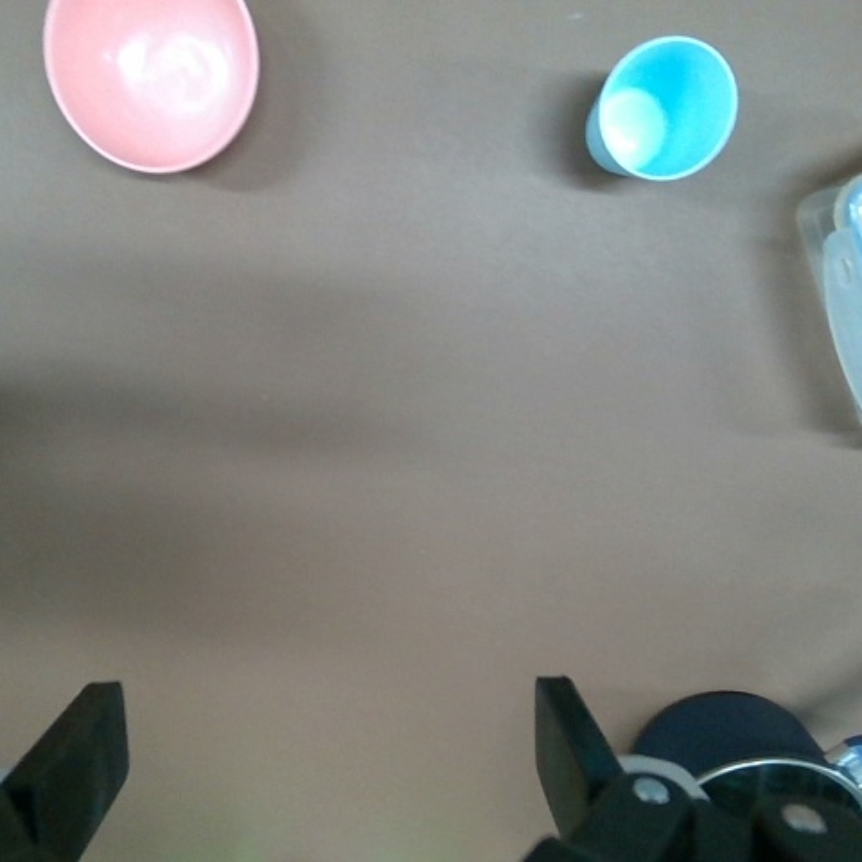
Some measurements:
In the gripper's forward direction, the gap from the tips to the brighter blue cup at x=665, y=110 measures 12.5in.
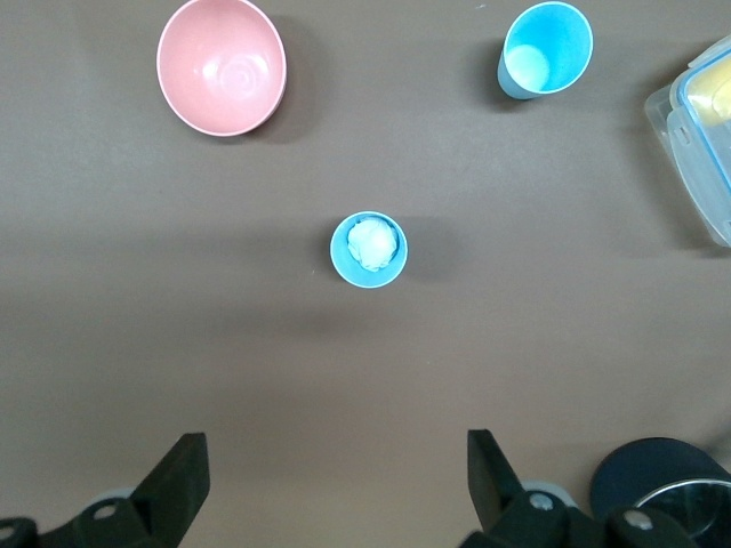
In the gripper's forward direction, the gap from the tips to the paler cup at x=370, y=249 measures 13.1in.
